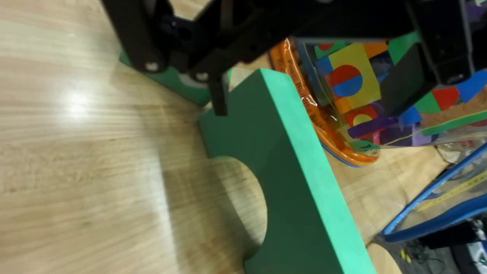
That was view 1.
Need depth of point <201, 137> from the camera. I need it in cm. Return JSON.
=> {"answer_cm": 22.4}
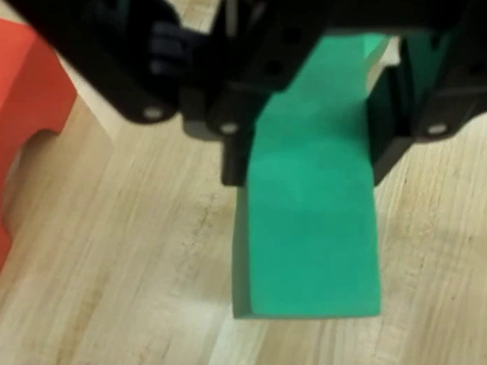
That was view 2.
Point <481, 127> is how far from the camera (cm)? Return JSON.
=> {"answer_cm": 27.4}
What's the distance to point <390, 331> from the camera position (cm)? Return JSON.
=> {"answer_cm": 25.0}
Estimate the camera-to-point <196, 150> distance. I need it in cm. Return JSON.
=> {"answer_cm": 27.5}
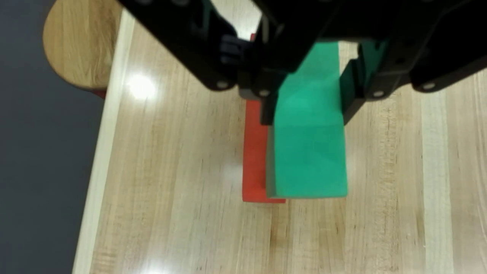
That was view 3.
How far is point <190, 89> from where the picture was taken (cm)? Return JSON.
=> {"answer_cm": 29.4}
